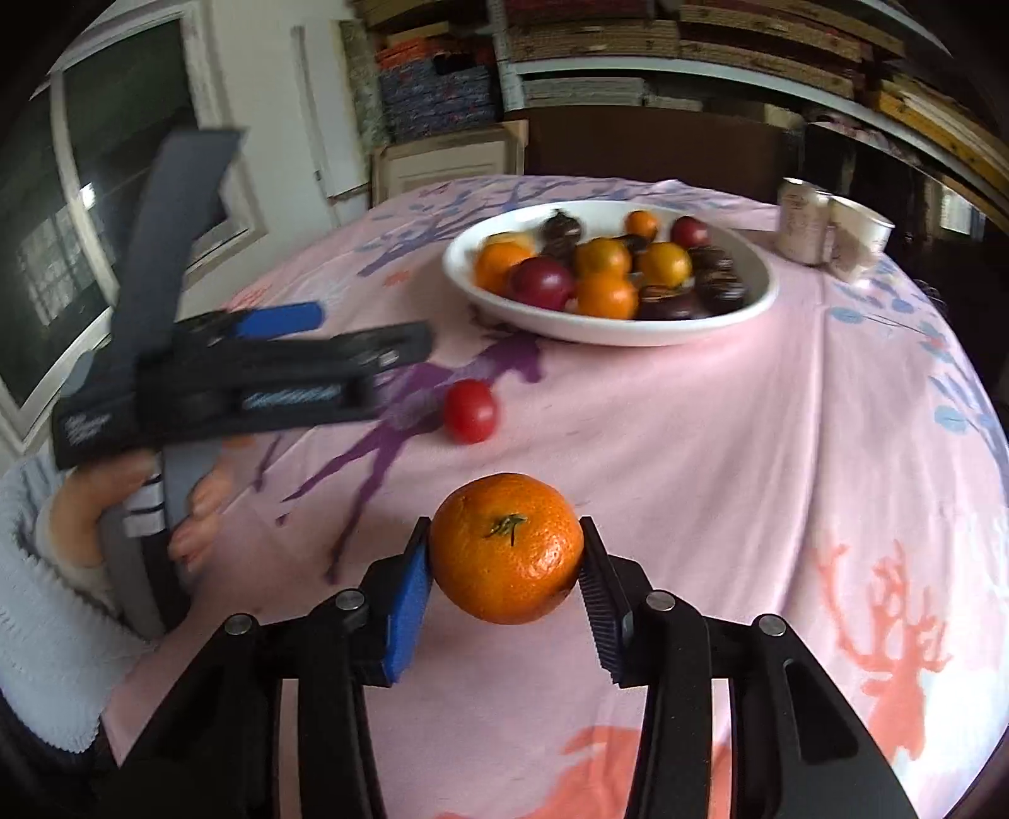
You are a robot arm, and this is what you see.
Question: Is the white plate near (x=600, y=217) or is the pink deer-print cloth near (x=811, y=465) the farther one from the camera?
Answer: The white plate

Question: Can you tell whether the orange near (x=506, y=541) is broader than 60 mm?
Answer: No

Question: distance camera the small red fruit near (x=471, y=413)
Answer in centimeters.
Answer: 17.8 cm

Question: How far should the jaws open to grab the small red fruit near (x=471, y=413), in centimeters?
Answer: 2.7 cm

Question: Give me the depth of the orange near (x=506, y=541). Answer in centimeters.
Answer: 9.3 cm

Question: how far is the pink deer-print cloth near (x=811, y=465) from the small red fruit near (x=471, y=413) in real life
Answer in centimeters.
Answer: 17.1 cm

